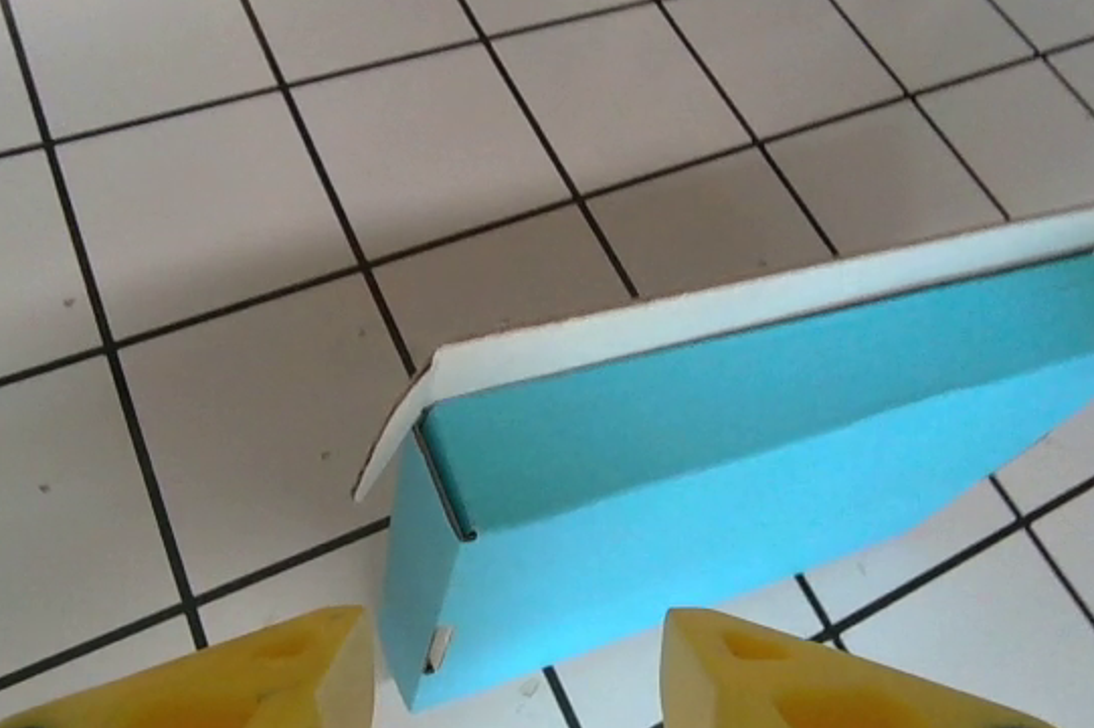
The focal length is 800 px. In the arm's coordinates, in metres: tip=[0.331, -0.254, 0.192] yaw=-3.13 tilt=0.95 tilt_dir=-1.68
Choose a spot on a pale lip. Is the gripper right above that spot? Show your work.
Pale lip: at (771, 284)
Where the gripper would land: (412, 724)
Error right in the picture ≈ 0.056 m
Error up in the picture ≈ 0.072 m
Picture right, in the arm's axes = (cos(yaw), sin(yaw)) = (cos(-3.13), sin(-3.13)) = (-1.000, -0.012)
Picture up, in the arm's axes = (-sin(yaw), cos(yaw)) = (0.012, -1.000)
Move = error right × picture right + error up × picture up = 0.056 × (-1.000, -0.012) + 0.072 × (0.012, -1.000) = (-0.055, -0.073) m
Target = tip + move = (0.331, -0.254) + (-0.055, -0.073) = (0.276, -0.327) m
Length of the move = √((-0.055)² + (-0.073)²) = 0.091 m
Lined up (within 0.02 m)? 0.091 ≥ 0.02, so no
